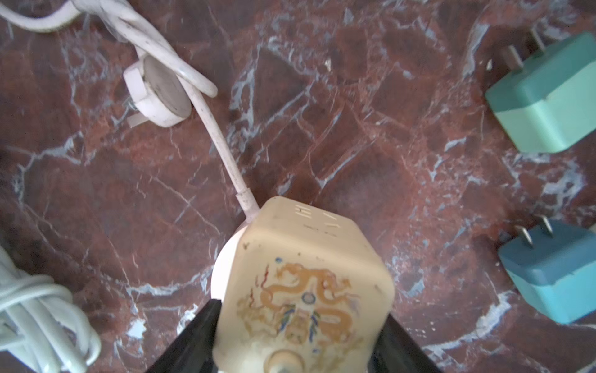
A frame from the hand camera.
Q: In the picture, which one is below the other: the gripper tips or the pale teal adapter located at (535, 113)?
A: the gripper tips
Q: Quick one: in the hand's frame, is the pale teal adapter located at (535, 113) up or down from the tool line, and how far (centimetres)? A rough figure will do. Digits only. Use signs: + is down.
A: -7
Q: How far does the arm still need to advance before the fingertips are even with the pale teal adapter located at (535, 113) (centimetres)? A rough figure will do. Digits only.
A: 6
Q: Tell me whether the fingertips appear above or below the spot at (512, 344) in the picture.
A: above
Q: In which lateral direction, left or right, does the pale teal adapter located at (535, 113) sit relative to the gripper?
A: right
